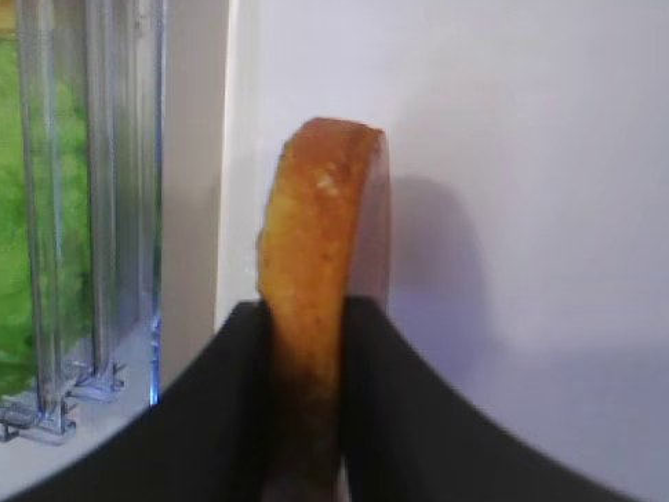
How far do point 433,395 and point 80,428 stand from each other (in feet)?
0.759

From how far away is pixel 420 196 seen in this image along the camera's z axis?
0.203m

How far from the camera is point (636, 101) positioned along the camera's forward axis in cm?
17.9

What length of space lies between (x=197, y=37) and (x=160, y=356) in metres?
0.105

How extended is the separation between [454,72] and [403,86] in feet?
0.048

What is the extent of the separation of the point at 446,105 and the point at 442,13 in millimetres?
25

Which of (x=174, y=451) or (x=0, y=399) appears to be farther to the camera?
(x=0, y=399)

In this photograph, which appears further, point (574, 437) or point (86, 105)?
point (574, 437)

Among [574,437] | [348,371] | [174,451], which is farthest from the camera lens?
[574,437]

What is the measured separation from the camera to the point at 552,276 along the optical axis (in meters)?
0.199

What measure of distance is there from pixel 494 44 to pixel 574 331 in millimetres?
85

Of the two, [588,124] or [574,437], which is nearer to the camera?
[588,124]

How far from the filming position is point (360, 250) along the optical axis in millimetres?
122

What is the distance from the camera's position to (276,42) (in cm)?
20.1

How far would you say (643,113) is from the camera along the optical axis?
179 mm

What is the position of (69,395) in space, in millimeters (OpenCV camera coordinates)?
(-77, 42, 197)

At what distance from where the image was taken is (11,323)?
18.6 centimetres

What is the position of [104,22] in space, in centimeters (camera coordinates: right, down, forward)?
(-6.2, -6.2, 17.8)

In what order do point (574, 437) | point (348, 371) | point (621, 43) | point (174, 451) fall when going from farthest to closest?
point (574, 437) → point (621, 43) → point (348, 371) → point (174, 451)

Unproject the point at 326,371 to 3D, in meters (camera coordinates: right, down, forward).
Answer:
(-0.001, 0.019, 0.110)

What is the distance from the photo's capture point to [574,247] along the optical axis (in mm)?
195

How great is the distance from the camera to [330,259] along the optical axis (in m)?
0.110

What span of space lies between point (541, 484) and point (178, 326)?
0.179 meters
